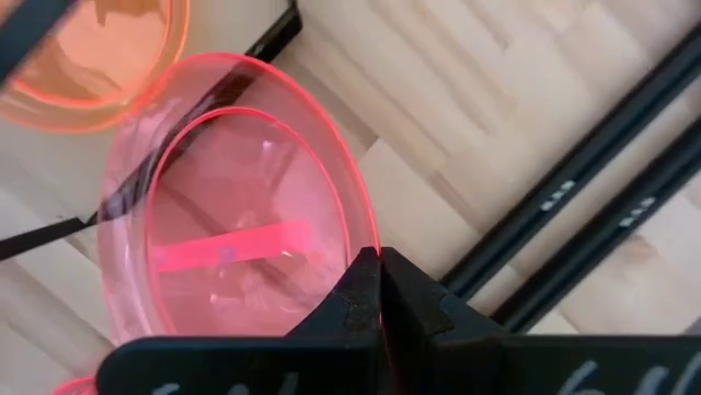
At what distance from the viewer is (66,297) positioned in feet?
0.945

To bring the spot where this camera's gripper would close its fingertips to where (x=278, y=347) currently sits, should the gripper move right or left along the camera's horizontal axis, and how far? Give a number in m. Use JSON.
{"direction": "left", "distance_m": 0.017}

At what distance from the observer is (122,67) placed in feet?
0.706

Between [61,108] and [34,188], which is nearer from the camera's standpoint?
[61,108]

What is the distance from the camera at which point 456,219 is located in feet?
0.937

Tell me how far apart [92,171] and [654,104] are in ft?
1.294

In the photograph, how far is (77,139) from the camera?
221 mm

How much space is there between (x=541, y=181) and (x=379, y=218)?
131 millimetres

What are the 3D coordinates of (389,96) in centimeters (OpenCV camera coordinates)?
(3.1, -7.9, 27.1)

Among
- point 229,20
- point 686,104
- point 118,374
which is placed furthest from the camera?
point 686,104

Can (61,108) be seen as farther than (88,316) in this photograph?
No

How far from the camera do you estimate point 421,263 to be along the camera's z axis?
0.290 metres

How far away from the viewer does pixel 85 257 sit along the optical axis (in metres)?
0.284

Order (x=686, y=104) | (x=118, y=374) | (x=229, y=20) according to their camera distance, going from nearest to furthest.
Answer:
(x=118, y=374) < (x=229, y=20) < (x=686, y=104)

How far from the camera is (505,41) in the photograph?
0.268m

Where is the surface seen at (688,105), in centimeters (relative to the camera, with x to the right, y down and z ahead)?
(25.4, -7.0, 26.4)

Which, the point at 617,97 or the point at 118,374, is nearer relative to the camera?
the point at 118,374

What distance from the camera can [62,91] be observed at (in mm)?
219

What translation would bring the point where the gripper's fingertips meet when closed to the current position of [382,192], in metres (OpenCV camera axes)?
(0.017, -0.025, 0.172)

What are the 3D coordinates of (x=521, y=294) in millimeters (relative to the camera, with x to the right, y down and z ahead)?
(138, 75, 281)

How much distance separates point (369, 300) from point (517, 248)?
241 millimetres

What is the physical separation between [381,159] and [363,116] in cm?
3.6

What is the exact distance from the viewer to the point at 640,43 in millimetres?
269

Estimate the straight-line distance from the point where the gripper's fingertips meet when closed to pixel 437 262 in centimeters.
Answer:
19.4

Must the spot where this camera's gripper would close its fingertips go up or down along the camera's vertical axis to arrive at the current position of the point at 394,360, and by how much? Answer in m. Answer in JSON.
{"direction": "down", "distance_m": 0.020}

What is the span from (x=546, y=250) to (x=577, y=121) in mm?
104

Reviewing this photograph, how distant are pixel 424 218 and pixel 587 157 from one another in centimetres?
13.1
